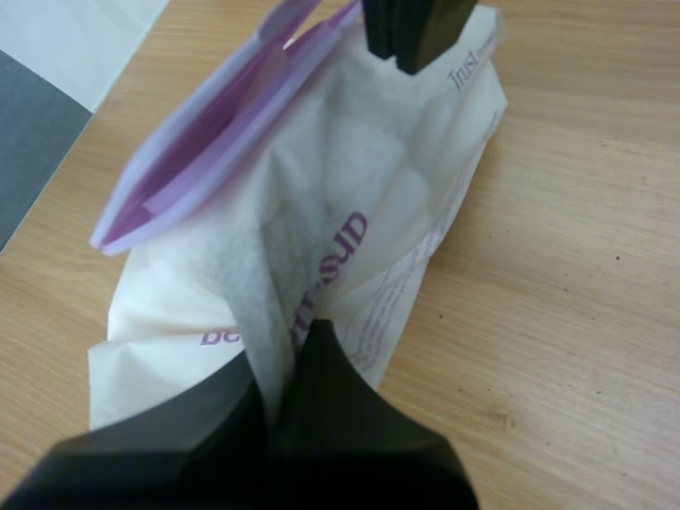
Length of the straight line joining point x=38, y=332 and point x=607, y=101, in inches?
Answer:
14.9
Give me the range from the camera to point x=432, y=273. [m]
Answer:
0.178
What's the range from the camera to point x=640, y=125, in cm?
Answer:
17.3
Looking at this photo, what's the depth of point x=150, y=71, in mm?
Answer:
357
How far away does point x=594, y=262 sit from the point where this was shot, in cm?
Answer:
15.9
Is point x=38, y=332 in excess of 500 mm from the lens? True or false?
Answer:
False.
